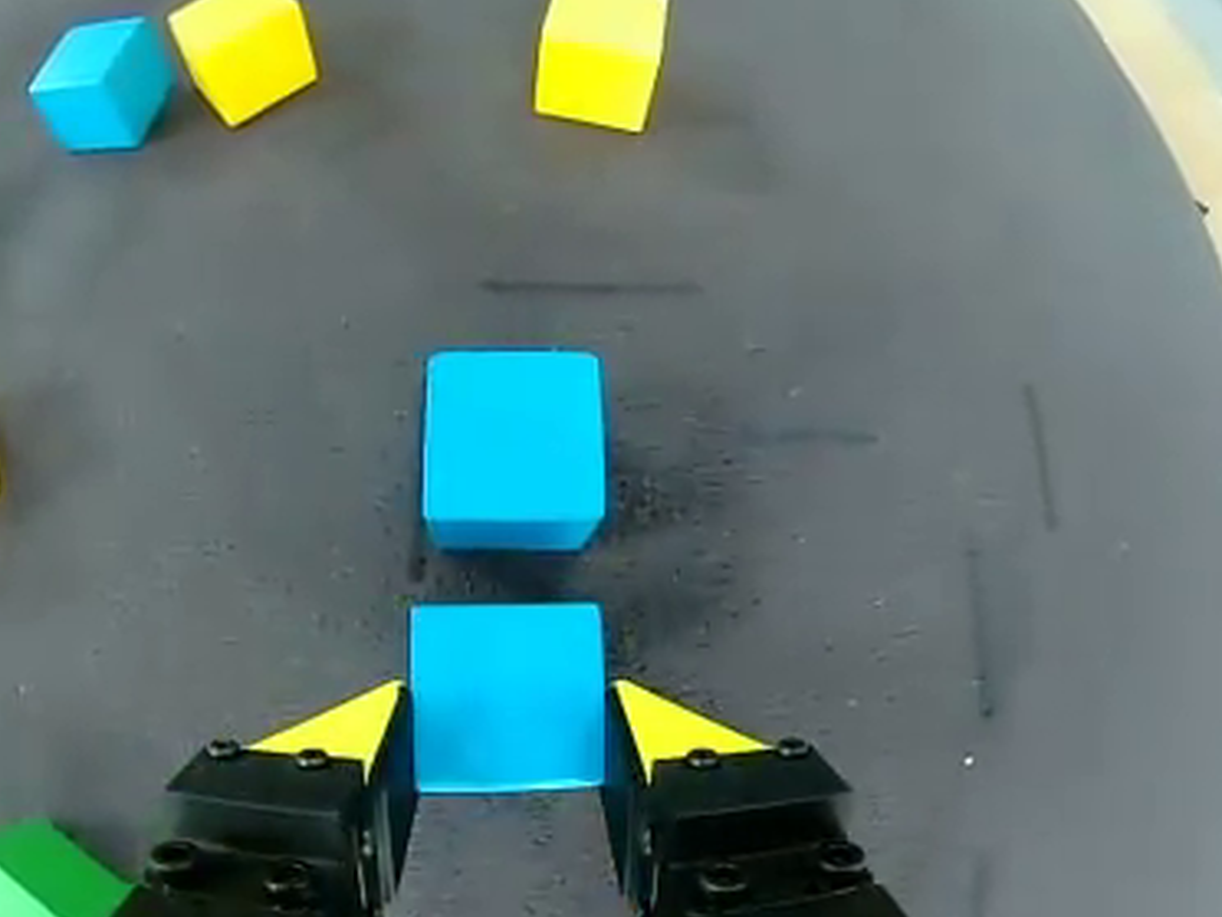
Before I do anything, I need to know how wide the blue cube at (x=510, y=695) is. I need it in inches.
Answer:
It measures about 1.2 in.
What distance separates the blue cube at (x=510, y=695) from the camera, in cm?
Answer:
The blue cube at (x=510, y=695) sits about 10.2 cm away.
